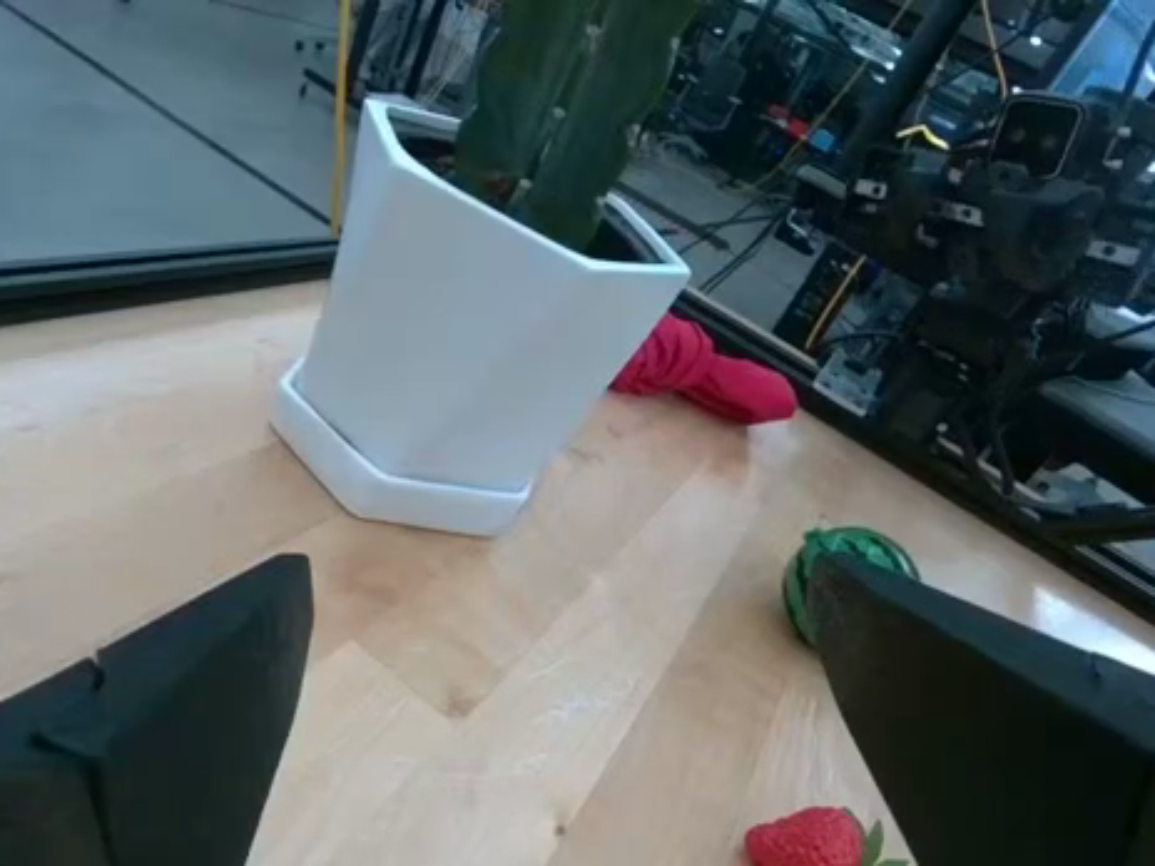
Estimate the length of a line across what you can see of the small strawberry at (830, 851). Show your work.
True size ≈ 4.2 cm
Edge pixels: (748, 851), (879, 851)
Apparent size = 879 - 748 = 131 px
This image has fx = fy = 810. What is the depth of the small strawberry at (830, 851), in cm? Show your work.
Distance from the camera = focal length * true size / apparent size = 810 * 4.2 / 131 = 26.0 cm
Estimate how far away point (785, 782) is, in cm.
31.1
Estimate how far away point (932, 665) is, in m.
0.081
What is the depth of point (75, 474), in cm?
29.0
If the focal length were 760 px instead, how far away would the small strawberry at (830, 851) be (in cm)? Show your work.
Distance from the camera = focal length * true size / apparent size = 760 * 4.2 / 131 = 24.4 cm
